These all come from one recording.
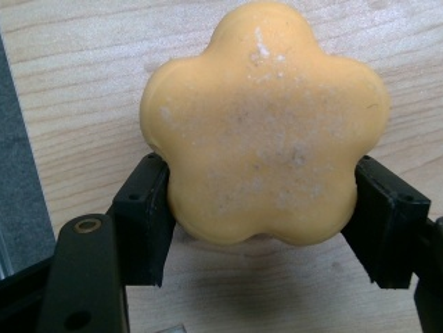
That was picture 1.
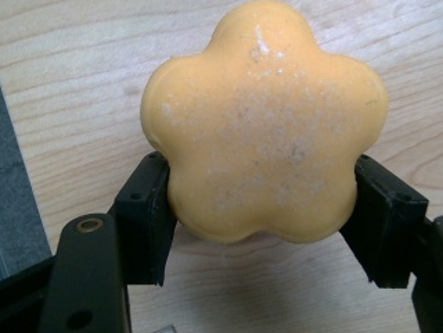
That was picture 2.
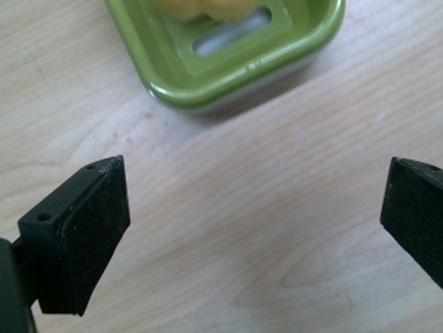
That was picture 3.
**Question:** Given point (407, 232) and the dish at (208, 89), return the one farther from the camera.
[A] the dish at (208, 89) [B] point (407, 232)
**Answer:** A

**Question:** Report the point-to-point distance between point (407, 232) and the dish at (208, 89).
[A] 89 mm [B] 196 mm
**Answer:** A

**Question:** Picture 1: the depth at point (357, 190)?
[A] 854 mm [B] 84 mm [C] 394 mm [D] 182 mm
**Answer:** B

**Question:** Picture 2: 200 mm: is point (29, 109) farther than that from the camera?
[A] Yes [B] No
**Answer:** B

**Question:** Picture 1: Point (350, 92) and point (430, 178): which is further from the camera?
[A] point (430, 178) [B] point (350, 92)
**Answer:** A

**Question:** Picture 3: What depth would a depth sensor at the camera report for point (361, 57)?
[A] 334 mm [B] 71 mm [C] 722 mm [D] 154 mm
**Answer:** D

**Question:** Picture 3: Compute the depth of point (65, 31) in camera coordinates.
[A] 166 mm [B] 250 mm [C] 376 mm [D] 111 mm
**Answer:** A

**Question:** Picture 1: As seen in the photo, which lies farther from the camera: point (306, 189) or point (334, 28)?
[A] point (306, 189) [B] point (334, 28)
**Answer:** B

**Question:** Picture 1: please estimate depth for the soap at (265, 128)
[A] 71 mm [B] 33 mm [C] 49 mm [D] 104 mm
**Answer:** A

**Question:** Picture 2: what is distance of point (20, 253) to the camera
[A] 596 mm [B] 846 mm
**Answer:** B

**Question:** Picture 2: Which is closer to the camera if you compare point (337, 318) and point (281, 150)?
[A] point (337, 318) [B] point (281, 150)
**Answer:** B

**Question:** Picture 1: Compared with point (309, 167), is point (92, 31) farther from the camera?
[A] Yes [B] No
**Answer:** A

